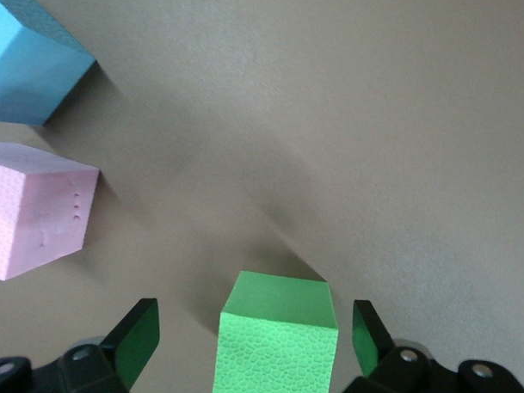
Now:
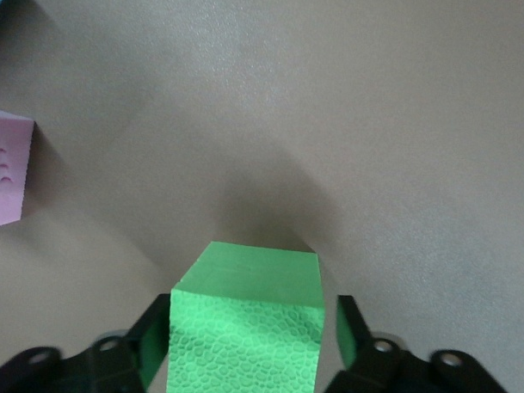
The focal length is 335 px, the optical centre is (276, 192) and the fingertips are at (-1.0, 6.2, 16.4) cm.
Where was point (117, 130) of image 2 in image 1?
[167, 178]
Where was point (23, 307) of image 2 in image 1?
[78, 322]
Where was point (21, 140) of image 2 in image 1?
[89, 185]
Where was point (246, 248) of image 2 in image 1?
[271, 278]
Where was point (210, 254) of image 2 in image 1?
[243, 282]
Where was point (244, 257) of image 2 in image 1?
[271, 285]
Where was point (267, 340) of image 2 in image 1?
[294, 353]
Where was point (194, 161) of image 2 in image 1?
[230, 205]
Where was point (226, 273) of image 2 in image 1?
[259, 299]
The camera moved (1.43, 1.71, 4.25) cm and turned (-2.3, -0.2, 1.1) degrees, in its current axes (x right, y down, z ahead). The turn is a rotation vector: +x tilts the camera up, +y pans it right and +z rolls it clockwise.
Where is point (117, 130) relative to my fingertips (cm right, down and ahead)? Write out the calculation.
In image 1: (167, 178)
Lens distortion: small
Corrected for the turn = (167, 178) rotated by (2.3, 0.2, -1.1) degrees = (168, 167)
Disparity in x = 168 − 117 = 51 px
Pixels from centre = 168 − 276 = -108 px
Depth = (focal length × move right − pixels from centre × move ahead) ÷ disparity = (335 × 1.43 − (-108) × 4.25) ÷ 51 = (479.05 − (-459)) ÷ 51 = 938.05 ÷ 51 = 18.4 cm
Right of the camera = (x − centre x) × depth ÷ focal length = (117 − 276) × 18.4 ÷ 335 = -8.7 cm
Down from the camera = (y − centre y) × depth ÷ focal length = (130 − 192) × 18.4 ÷ 335 = -3.4 cm
From the fingertips = (right, down, depth) − fingertips = (-8.7, -3.4, 18.4) − (-1.0, 6.2, 16.4) = (-7.7, -9.6, 2.0) cm
If I closed now, would that point be between the fingertips? no
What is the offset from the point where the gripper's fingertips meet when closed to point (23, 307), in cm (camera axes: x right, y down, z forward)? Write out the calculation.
In image 1: (78, 322)
Lens distortion: small
Corrected for the turn = (78, 322) rotated by (2.3, 0.2, -1.1) degrees = (85, 310)
Disparity in x = 85 − 23 = 62 px
Pixels from centre = 85 − 276 = -191 px
Depth = (focal length × move right − pixels from centre × move ahead) ÷ disparity = (335 × 1.43 − (-191) × 4.25) ÷ 62 = (479.05 − (-811.75)) ÷ 62 = 1290.8 ÷ 62 = 20.8 cm
Right of the camera ≈ -15.9 cm
Down from the camera ≈ 7.2 cm
From the fingertips = (right, down, depth) − fingertips = (-15.9, 7.2, 20.8) − (-1.0, 6.2, 16.4) = (-14.9, 1.0, 4.4) cm
If I closed now, would that point be between the fingertips? no
